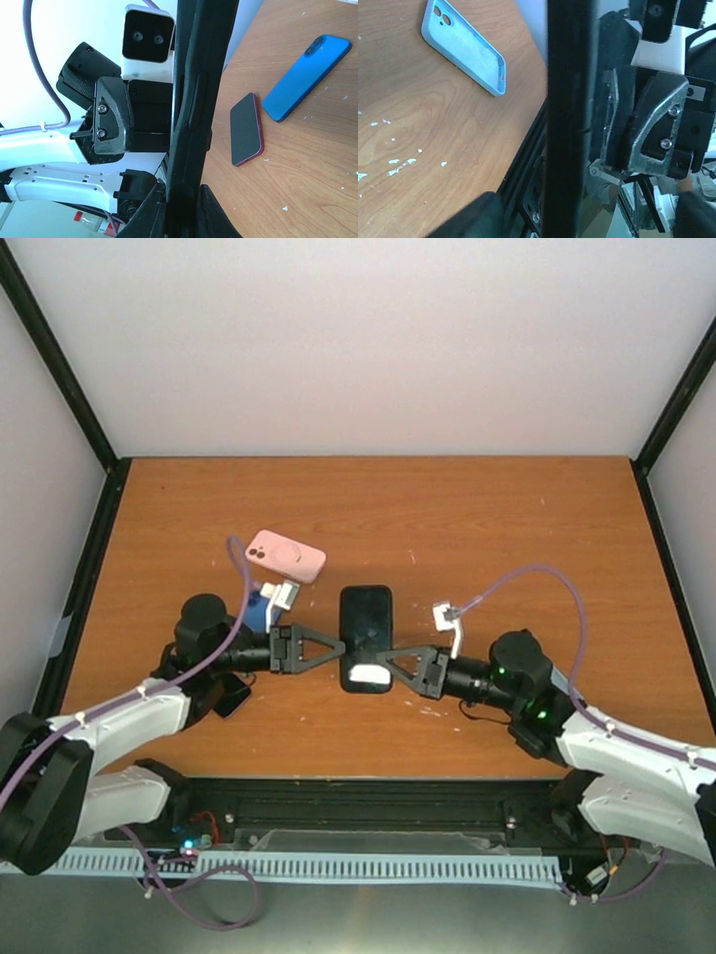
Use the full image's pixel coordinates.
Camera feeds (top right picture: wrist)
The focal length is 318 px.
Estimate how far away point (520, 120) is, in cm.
51.8
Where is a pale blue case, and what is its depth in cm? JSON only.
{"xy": [463, 44], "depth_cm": 42.4}
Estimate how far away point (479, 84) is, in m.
0.438
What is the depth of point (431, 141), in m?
0.316
